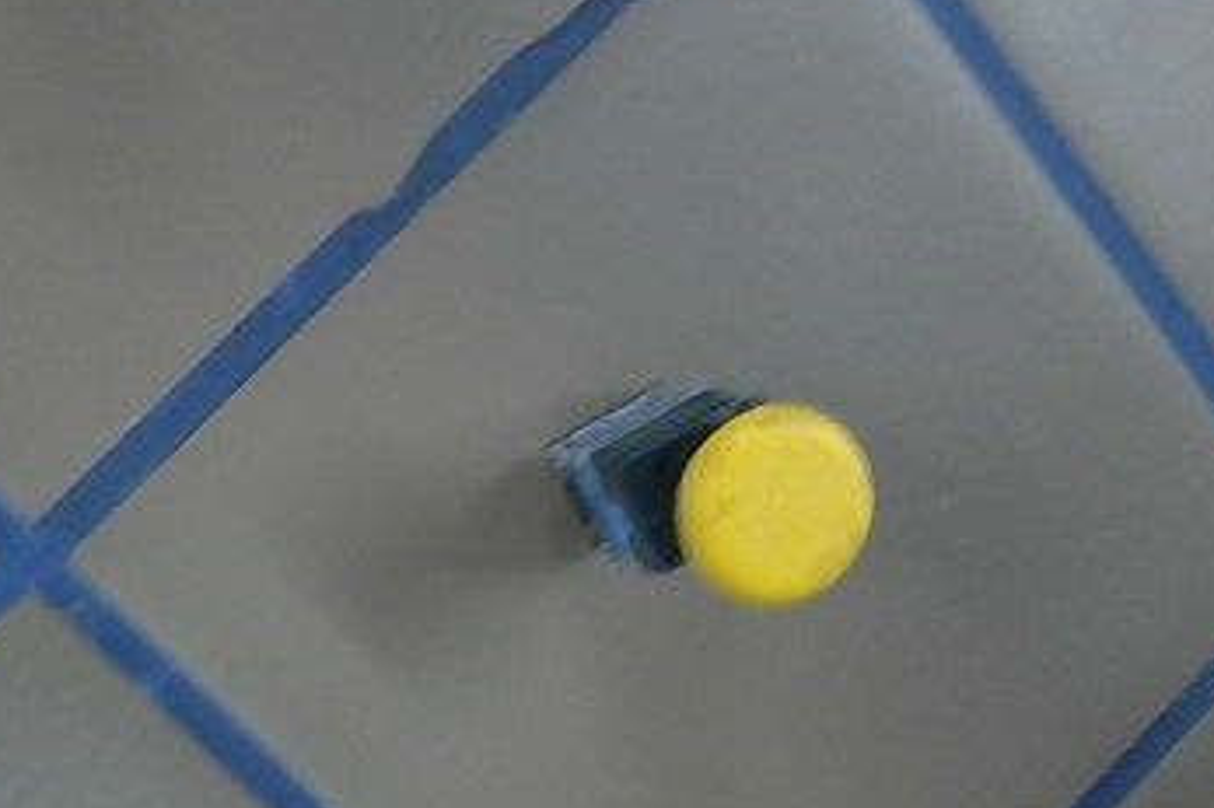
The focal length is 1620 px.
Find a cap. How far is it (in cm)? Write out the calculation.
Position in the image: (774, 494)
Endpoints: (774, 404), (774, 603)
Size in the image = 603 - 404 = 199 px
Real size: about 3.7 cm
Depth = focal length * real size / size in the image = 1620 * 3.7 / 199 = 30.1 cm
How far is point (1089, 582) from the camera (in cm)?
40.8
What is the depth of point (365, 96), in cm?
34.4
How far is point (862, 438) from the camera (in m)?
0.39
